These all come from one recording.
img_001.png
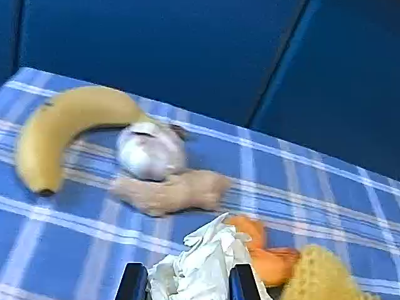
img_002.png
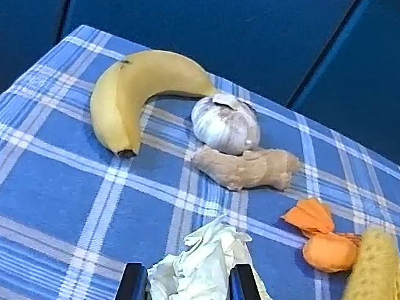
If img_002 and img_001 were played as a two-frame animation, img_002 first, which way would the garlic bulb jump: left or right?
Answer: left
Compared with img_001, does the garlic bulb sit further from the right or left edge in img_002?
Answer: left
